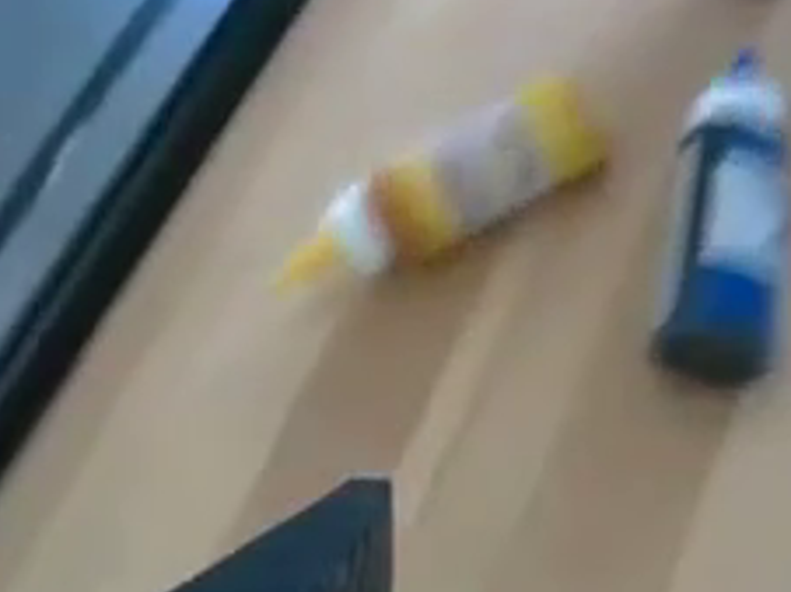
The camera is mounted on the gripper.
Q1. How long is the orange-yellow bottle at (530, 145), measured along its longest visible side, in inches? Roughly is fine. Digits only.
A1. 5

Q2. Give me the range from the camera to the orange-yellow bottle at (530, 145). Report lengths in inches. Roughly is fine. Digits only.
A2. 15

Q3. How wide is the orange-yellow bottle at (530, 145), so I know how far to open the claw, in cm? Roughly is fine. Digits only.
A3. 3

